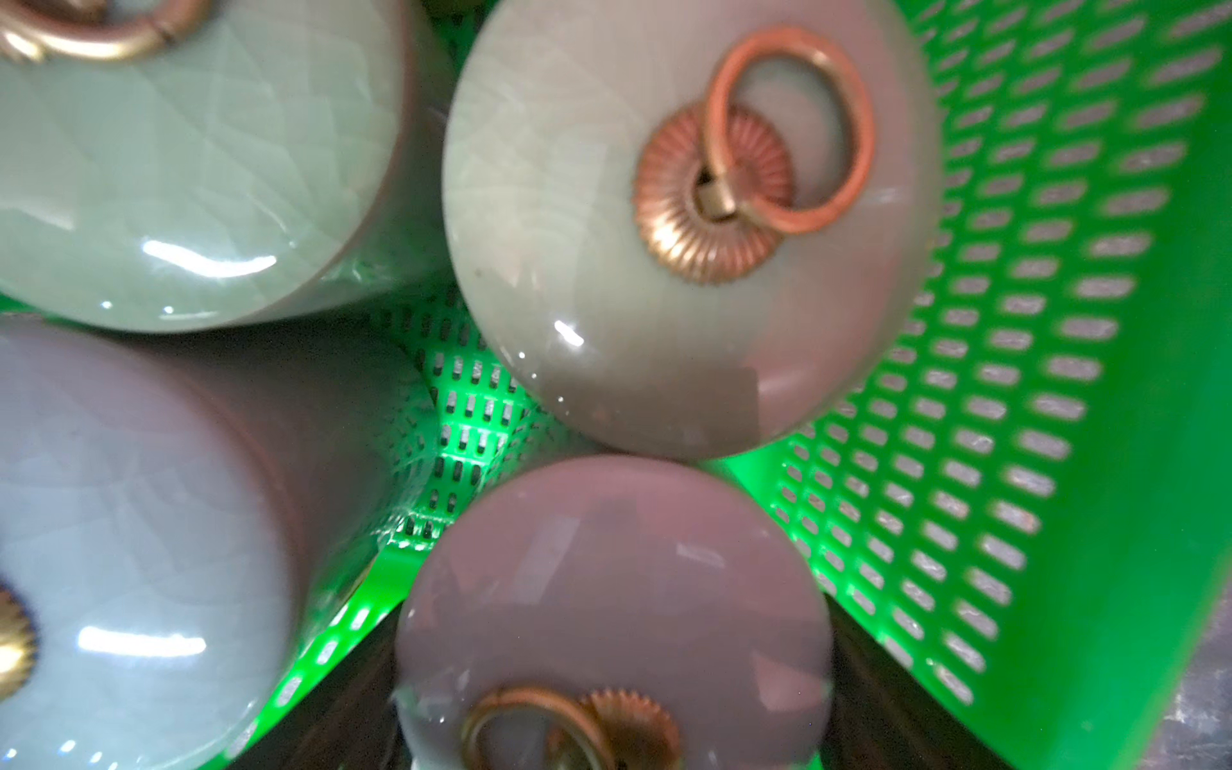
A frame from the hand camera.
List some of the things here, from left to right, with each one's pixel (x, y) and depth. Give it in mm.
- pale green ceramic jar: [281, 159], 65 mm
- green plastic basket: [1025, 503], 84 mm

